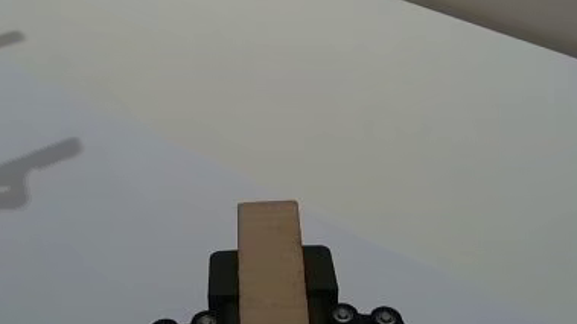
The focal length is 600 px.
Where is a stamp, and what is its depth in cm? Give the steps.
Position in the image: (271, 288)
Opposite edges: (237, 296), (307, 294)
Size in the image = √((307 − 237)² + (296 − 294)²) = 70 px
Real size ≈ 1.7 cm
Distance = focal length × real size / size in the image = 600 × 1.7 / 70 = 14.6 cm
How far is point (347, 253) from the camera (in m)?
0.237
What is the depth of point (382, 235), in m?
0.244
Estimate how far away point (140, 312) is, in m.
0.213
